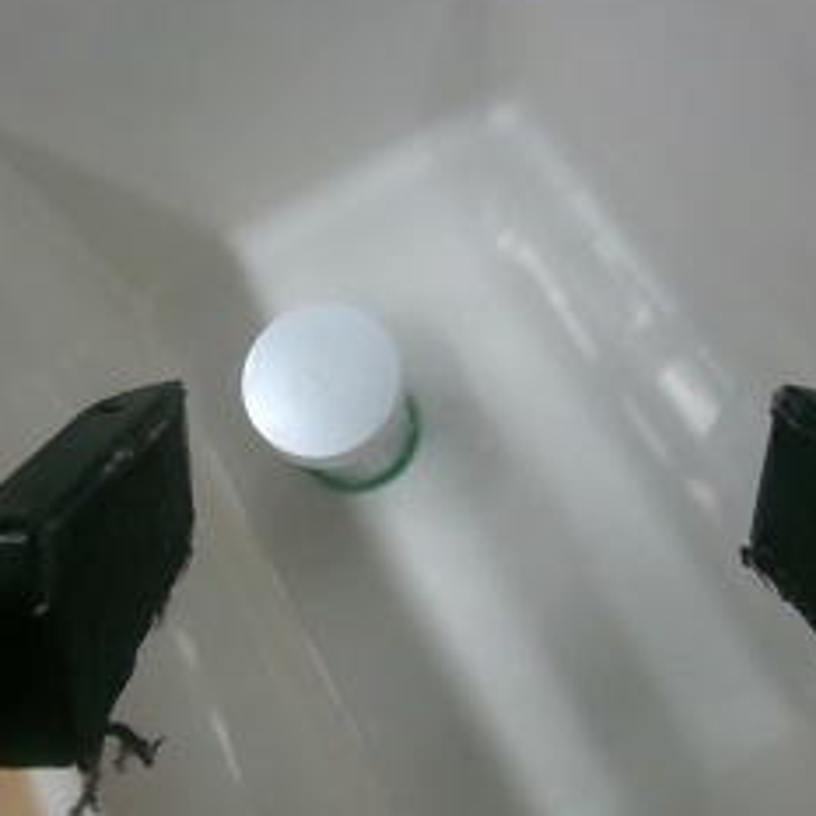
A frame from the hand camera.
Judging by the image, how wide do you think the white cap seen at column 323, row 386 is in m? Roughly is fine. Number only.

0.04

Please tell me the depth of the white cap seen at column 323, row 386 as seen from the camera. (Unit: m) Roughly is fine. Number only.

0.20

